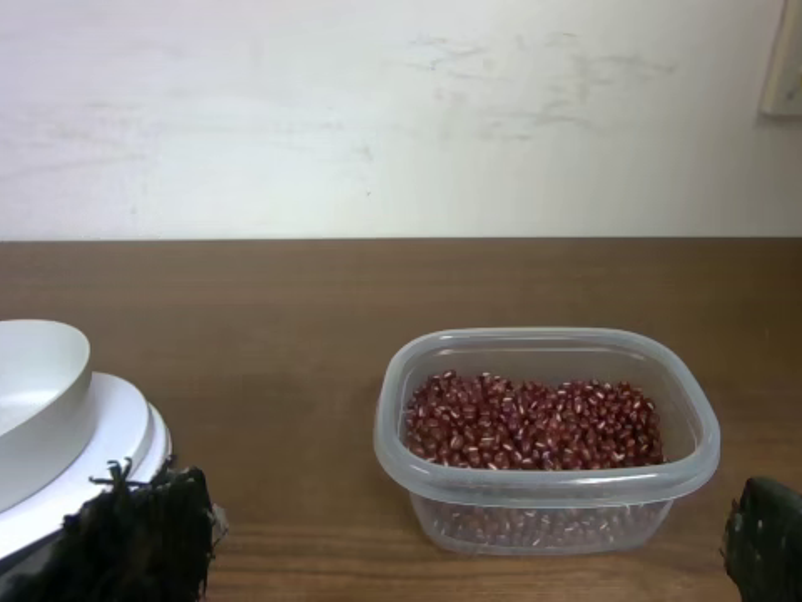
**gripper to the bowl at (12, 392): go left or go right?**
left

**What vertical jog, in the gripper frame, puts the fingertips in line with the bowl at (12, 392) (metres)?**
down 0.103 metres

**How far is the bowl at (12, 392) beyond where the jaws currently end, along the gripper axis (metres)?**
approx. 0.182 metres

